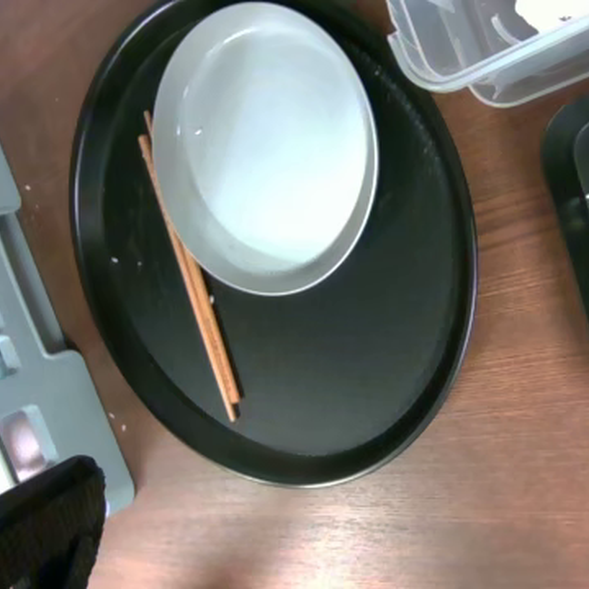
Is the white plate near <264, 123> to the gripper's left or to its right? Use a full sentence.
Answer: To bring the tool in line with the white plate near <264, 123>, nudge it left.
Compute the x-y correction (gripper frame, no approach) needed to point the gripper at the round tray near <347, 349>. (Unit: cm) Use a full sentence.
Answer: To line the gripper up with the round tray near <347, 349> in its own frame, it should move 0.5 cm left and 12.0 cm down.
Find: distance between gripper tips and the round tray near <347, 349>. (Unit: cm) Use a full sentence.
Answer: The distance separating the round tray near <347, 349> from the fingertips is 28.0 cm.
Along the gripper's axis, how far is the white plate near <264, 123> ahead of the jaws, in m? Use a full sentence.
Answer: Only counting the approach direction, the white plate near <264, 123> is forward of the fingertip plane by 0.307 m.
